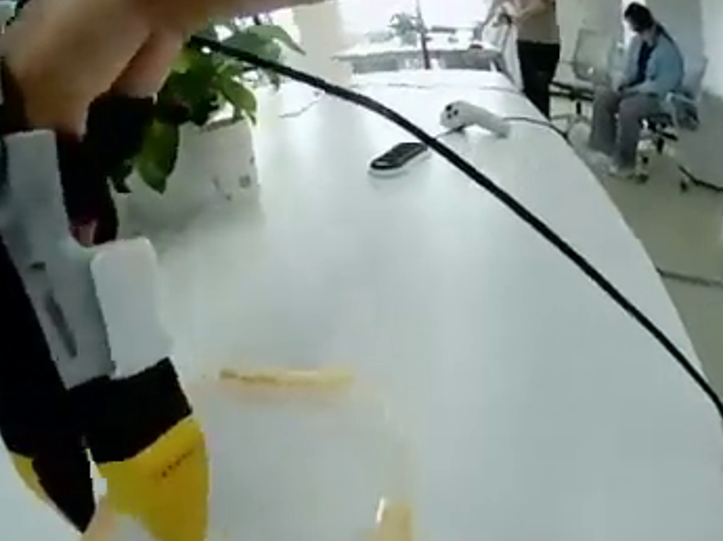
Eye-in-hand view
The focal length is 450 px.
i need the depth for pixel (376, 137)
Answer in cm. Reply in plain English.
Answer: The estimated depth of pixel (376, 137) from the camera is 77.3 cm.
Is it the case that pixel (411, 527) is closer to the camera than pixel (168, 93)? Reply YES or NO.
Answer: YES
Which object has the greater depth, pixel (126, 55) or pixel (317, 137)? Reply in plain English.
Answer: Between pixel (126, 55) and pixel (317, 137), the more distant from the lens is pixel (317, 137).
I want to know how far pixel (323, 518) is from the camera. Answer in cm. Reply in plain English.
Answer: Pixel (323, 518) sits 20.0 cm from the camera.
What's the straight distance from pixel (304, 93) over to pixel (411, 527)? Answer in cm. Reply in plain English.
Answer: The distance separating pixel (304, 93) and pixel (411, 527) is roughly 138.0 cm.
